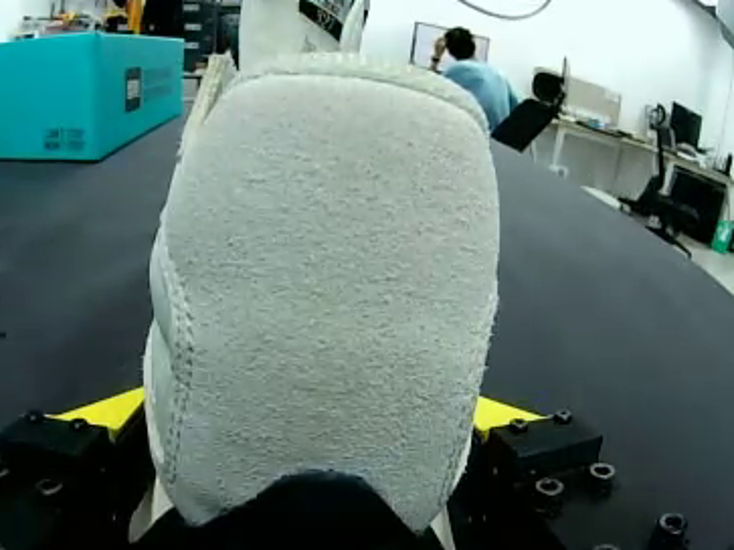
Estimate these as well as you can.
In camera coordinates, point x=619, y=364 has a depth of 8.2 in.
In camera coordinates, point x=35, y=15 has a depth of 85.2 in.
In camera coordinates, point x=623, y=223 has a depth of 18.7 in.
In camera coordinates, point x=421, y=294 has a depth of 2.2 in.
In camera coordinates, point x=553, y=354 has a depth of 8.3 in.
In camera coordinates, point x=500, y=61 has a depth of 117.5 in.
